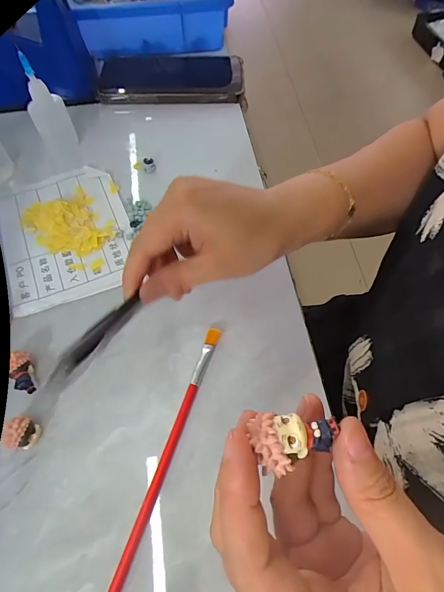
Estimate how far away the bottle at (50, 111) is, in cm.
34.9
